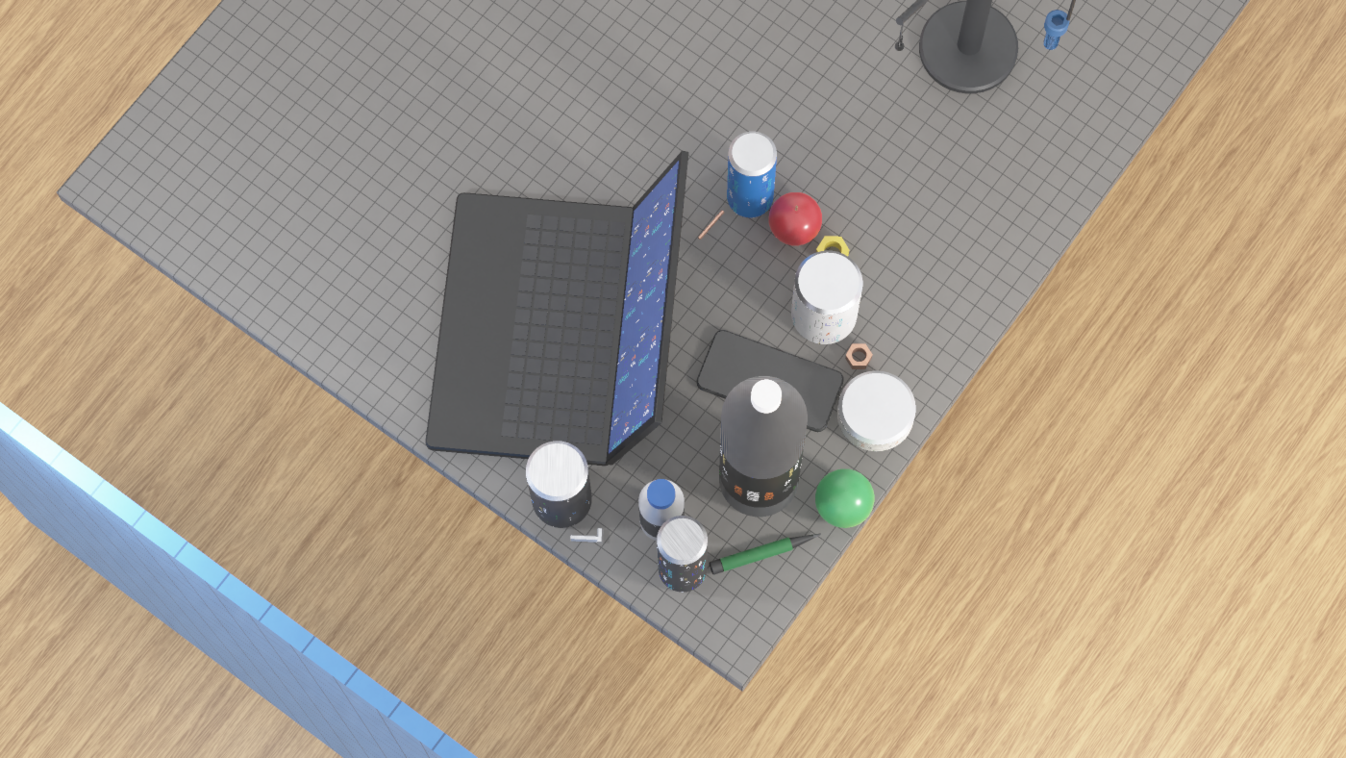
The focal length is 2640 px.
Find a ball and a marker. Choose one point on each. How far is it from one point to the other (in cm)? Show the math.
Ball: pixel (844, 498), depth ~ 283.5 cm
Marker: pixel (759, 553), depth ~ 286.7 cm
Gap across the image ~ 11.0 cm
Depth gap = 286.7 - 283.5 = 3.2 cm
Total distance = sqrt(gap across the image**2 + depth gap**2) = sqrt(11.0**2 + 3.2**2) = 11.5 cm
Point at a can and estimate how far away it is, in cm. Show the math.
Location: (876, 411)
Opposite edges: (866, 450), (885, 372)
Size in pixels = sqrt((885 - 866)**2 + (450 - 372)**2) = 80 px
Physical size ~ 9.0 cm
Depth = focal length * physical size / size in pixels = 2640 * 9.0 / 80 = 297.0 cm
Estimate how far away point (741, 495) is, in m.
2.830
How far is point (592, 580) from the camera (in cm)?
288.6
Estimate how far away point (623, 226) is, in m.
2.986
